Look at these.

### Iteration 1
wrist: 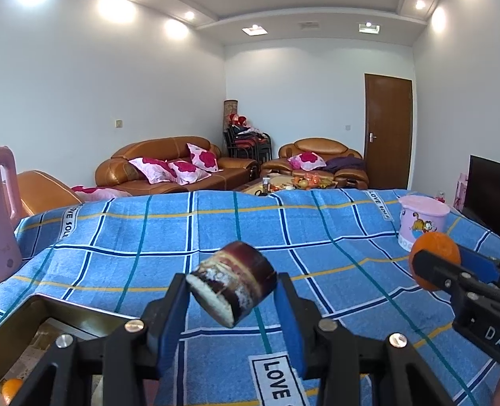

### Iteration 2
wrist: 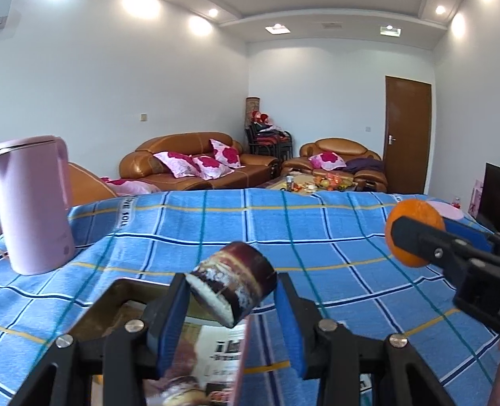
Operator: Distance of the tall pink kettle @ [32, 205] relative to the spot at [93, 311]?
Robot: Estimated: 22cm.
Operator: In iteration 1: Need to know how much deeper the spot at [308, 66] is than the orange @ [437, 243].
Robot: My estimate is 366cm.
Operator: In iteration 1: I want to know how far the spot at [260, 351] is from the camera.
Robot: It's about 19cm away.
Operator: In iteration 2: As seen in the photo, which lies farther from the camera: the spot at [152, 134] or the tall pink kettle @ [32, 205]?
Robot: The spot at [152, 134] is more distant.
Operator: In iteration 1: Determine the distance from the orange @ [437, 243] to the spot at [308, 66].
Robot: 452cm or so.
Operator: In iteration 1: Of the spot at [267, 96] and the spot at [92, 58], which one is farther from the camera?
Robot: I'd go with the spot at [267, 96].
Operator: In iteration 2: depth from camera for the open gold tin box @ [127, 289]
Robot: I'd say 23cm.
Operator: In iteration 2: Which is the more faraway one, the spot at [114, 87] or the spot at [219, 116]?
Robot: Farther: the spot at [219, 116]
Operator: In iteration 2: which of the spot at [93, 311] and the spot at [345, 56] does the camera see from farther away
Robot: The spot at [345, 56] is the more distant one.
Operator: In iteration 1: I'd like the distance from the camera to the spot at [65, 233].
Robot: It's 34cm away.
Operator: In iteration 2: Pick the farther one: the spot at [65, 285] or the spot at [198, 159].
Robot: The spot at [198, 159] is further away.
